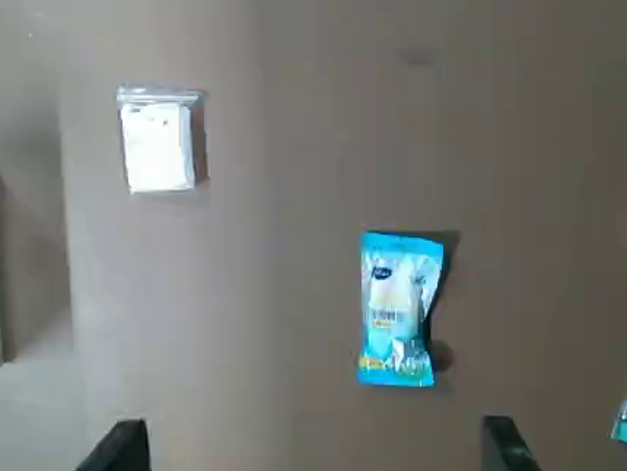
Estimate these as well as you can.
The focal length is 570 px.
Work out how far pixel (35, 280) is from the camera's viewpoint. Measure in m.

0.70m

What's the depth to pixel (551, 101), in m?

0.59m

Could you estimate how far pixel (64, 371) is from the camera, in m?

0.71m

